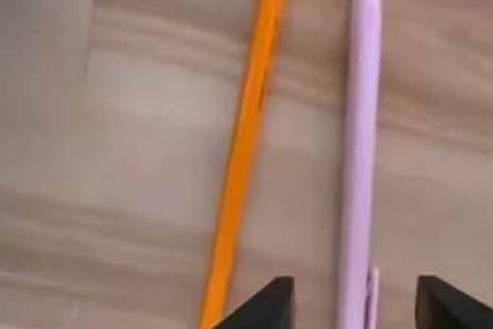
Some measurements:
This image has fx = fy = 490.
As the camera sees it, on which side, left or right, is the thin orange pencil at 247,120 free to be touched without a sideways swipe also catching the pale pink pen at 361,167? left
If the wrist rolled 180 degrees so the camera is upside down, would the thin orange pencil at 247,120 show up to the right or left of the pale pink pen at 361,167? right
